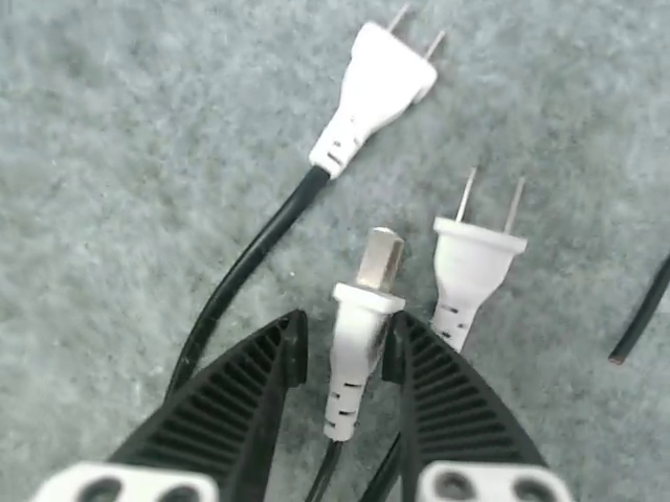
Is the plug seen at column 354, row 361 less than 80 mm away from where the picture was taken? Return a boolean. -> false
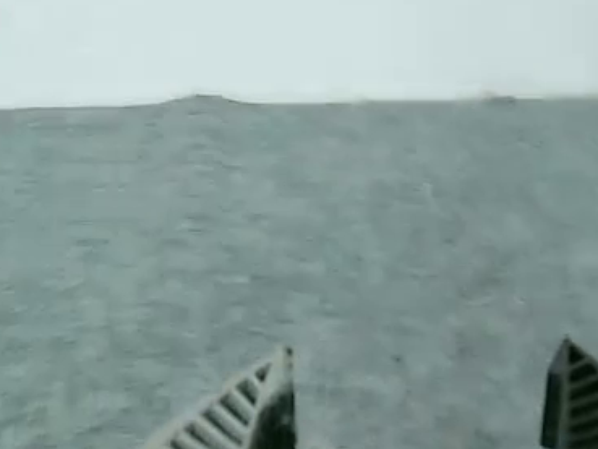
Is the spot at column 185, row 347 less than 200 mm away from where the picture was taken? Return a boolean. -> false
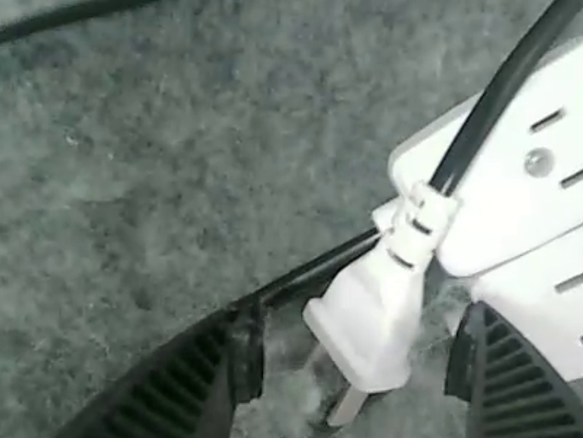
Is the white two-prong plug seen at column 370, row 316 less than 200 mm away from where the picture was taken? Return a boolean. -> true
